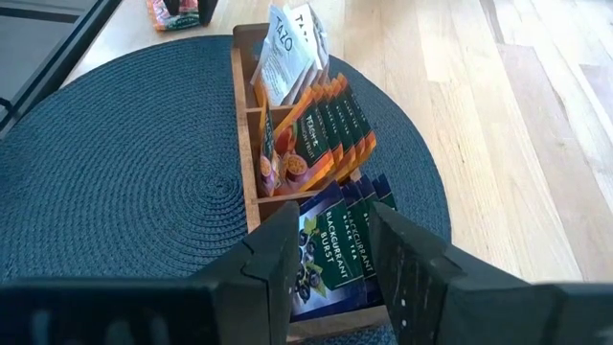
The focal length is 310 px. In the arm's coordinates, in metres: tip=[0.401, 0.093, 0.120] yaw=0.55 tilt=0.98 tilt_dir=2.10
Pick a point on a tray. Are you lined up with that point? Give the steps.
Tray: pixel (339, 324)
Where the gripper would land, going straight down: (322, 283)
Offset right in the picture ~ 0.008 m
Offset up in the picture ~ -0.021 m
Picture right, in the arm's axes = (cos(yaw), sin(yaw)) = (cos(0.55), sin(0.55)) = (0.853, 0.523)
Picture up, in the arm's axes = (-sin(yaw), cos(yaw)) = (-0.523, 0.853)
Move = offset right * picture right + offset up * picture up = 0.008 * (0.853, 0.523) + (-0.021) * (-0.523, 0.853) = (0.018, -0.014) m
Target = tip + move = (0.401, 0.093) + (0.018, -0.014) = (0.419, 0.079) m
Distance to move = sqrt(0.018**2 + (-0.014)**2) = 0.023 m
Lined up (within 0.02 m)? 0.023 >= 0.02, so no
